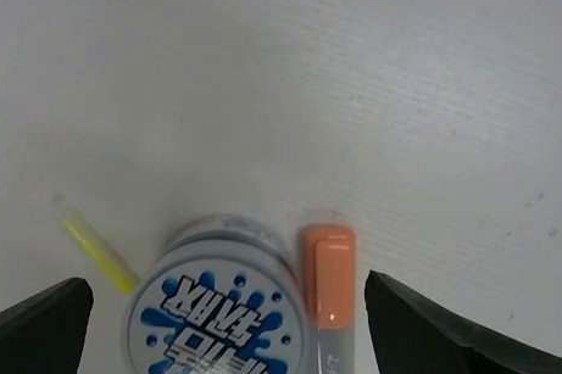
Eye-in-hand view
The yellow marker seen at 93,250, when compared with the orange-capped marker seen at 327,344 in the photo, sits on the left.
In this shot, the vertical image direction of the orange-capped marker seen at 327,344 with respect to the yellow marker seen at 93,250 is down.
